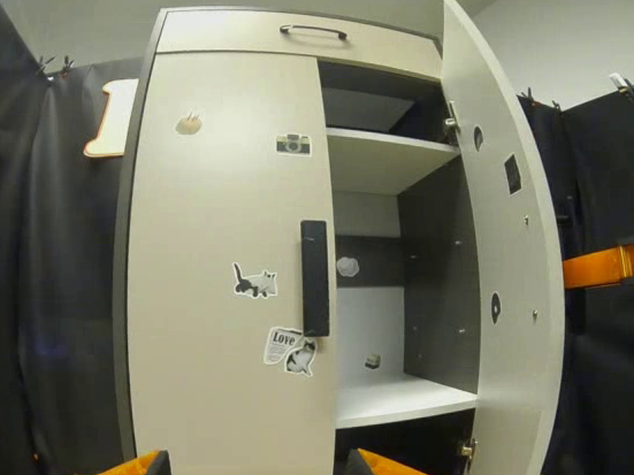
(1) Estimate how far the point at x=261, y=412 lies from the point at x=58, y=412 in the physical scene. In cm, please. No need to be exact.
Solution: About 69 centimetres.
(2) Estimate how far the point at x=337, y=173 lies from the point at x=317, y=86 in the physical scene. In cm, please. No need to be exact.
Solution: About 21 centimetres.
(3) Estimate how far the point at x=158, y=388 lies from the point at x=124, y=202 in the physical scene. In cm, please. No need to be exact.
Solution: About 26 centimetres.
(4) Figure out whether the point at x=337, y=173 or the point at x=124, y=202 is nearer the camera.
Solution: The point at x=124, y=202.
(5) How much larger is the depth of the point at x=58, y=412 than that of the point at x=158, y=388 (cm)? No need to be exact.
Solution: About 29 centimetres.
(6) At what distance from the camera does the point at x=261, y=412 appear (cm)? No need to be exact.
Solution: About 38 centimetres.
